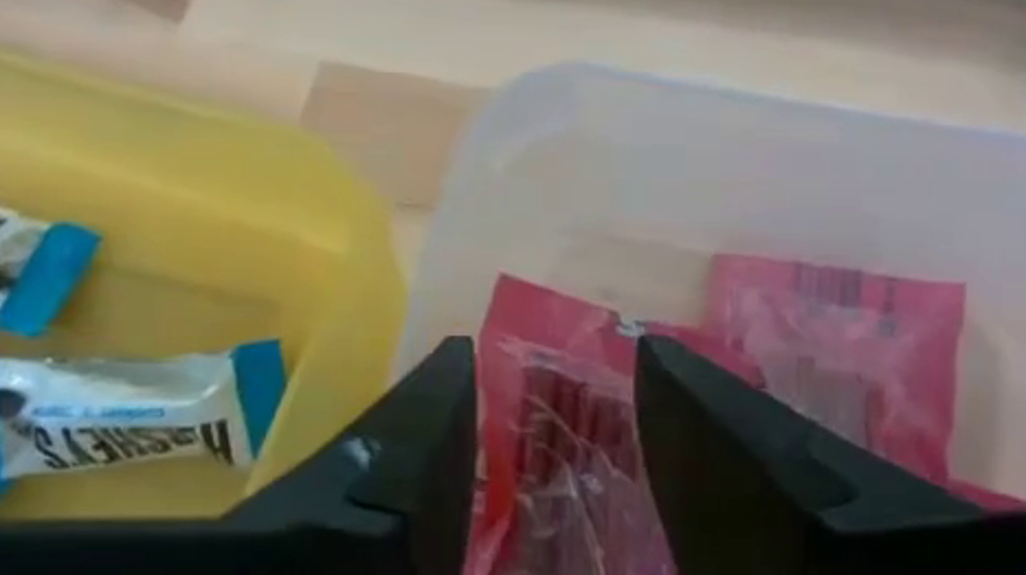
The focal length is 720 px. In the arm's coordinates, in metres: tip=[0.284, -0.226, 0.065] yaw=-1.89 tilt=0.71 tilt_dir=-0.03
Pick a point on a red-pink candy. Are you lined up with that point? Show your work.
Red-pink candy: at (563, 356)
Spot straight below the gripper: (590, 393)
Offset right in the image ≈ -0.004 m
Offset up in the image ≈ 0.007 m
Image right, in the arm's axes = (cos(yaw), sin(yaw)) = (cos(-1.89), sin(-1.89)) = (-0.314, -0.949)
Image up, in the arm's axes = (-sin(yaw), cos(yaw)) = (0.949, -0.314)
Move = offset right * image right + offset up * image up = -0.004 * (-0.314, -0.949) + 0.007 * (0.949, -0.314) = (0.008, 0.002) m
Goal = tip + move = (0.284, -0.226) + (0.008, 0.002) = (0.292, -0.224) m
Length of the move = sqrt(0.008^2 + 0.002^2) = 0.008 m
Lined up (within 0.02 m)? 0.008 < 0.02, so yes
